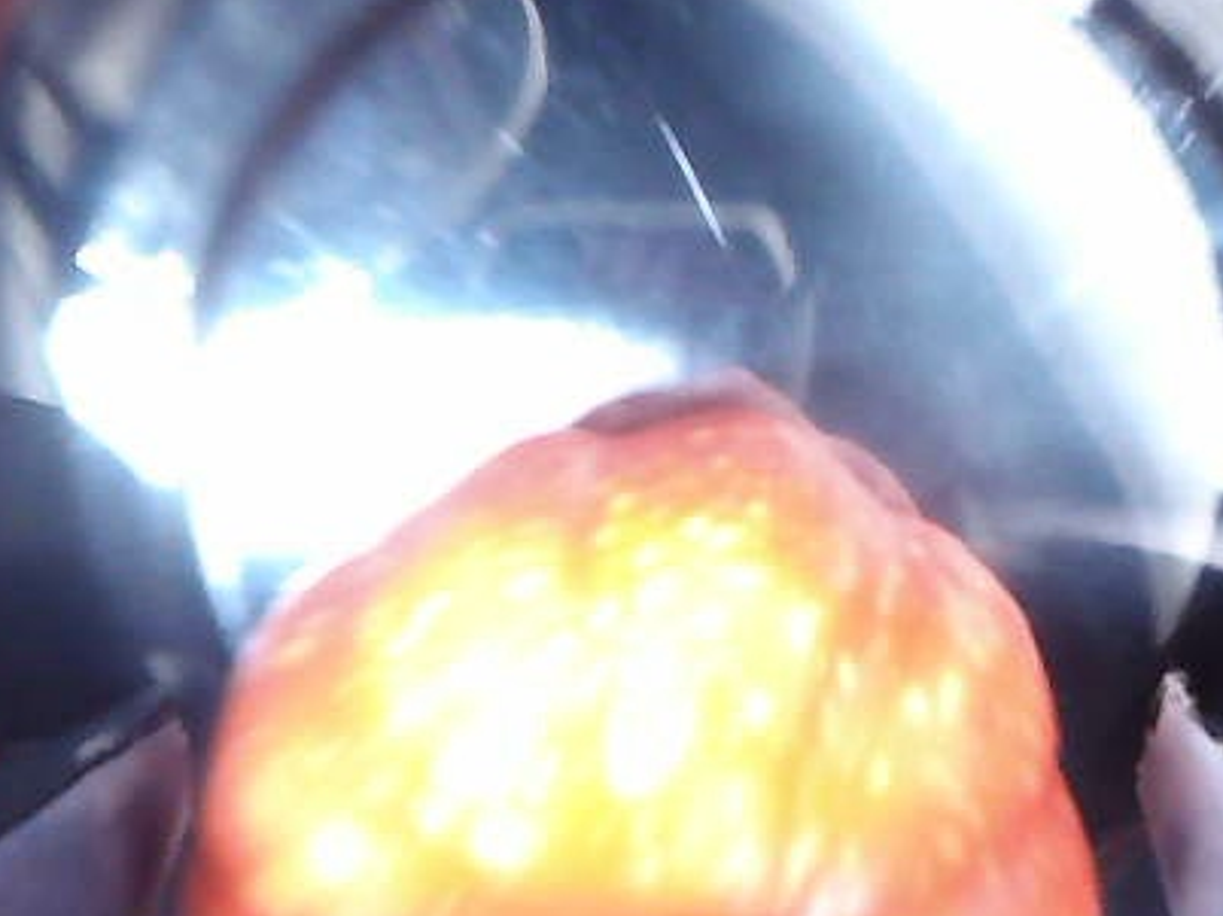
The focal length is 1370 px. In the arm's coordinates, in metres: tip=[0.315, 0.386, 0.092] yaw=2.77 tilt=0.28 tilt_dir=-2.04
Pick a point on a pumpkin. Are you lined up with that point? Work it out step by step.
Pumpkin: pixel (646, 777)
Where the gripper would land: (668, 729)
Offset right in the image ≈ -0.003 m
Offset up in the image ≈ 0.007 m (as if seen from straight overhead; perspective puts the point's pixel below the landing spot)
Image right, in the arm's axes = (cos(yaw), sin(yaw)) = (cos(2.77), sin(2.77)) = (-0.932, 0.363)
Image up, in the arm's axes = (-sin(yaw), cos(yaw)) = (-0.363, -0.932)
Move = offset right × image right + offset up × image up = -0.003 × (-0.932, 0.363) + 0.007 × (-0.363, -0.932) = (0.000, -0.008) m
Goal = tip + move = (0.315, 0.386) + (0.000, -0.008) = (0.315, 0.378) m
Distance to move = √(0.000² + (-0.008)²) = 0.008 m
Lined up (within 0.02 m)? 0.008 < 0.02, so yes
